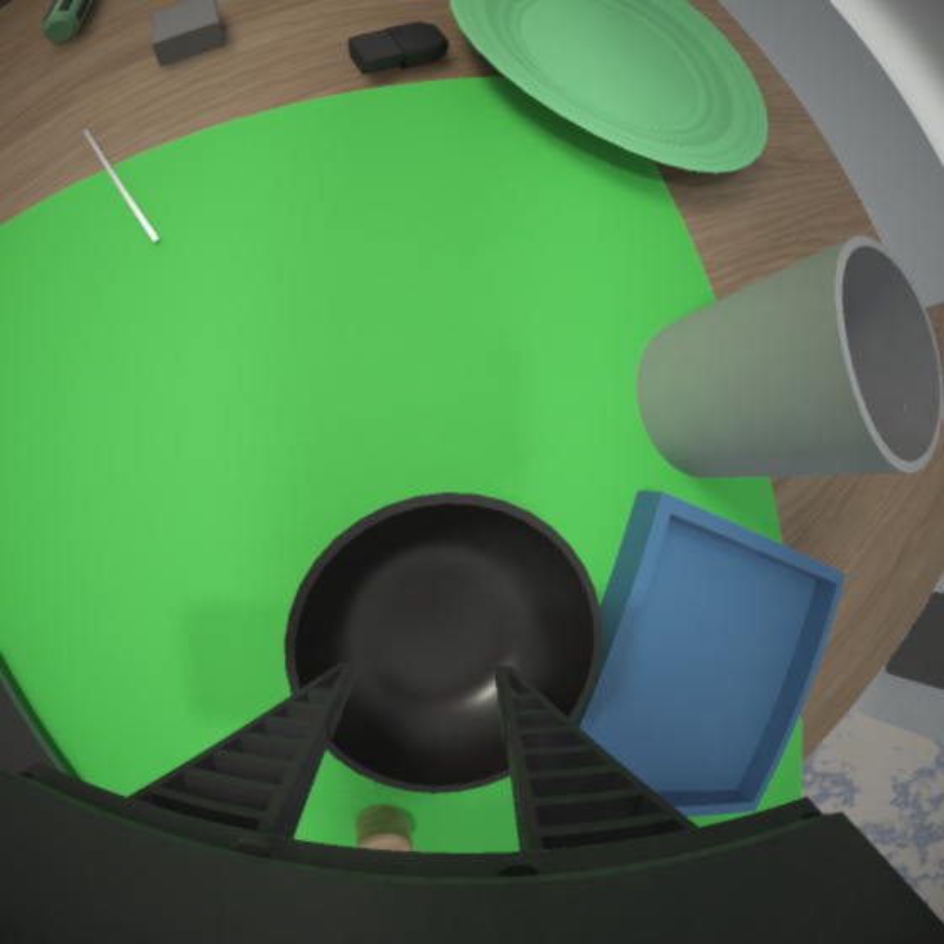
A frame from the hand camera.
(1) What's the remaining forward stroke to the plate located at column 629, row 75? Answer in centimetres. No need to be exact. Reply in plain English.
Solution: Along where the gripper points, the separation between its tips and the plate located at column 629, row 75 is 8 cm.
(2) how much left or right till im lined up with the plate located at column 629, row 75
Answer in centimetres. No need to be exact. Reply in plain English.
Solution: Laterally, the plate located at column 629, row 75 lies away from the gripper tips by 10 cm right.
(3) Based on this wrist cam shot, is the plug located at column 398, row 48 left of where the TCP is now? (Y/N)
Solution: Y
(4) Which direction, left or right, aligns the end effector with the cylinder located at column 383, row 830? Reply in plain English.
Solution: To reach the cylinder located at column 383, row 830, the hand has to go left.
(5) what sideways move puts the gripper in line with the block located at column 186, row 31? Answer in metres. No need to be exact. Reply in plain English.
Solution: Laterally, the block located at column 186, row 31 lies away from the gripper tips by 0.11 m left.
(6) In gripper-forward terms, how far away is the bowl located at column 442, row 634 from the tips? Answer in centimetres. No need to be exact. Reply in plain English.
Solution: In the gripper's forward direction, the gap from the tips to the bowl located at column 442, row 634 measures 3 cm.
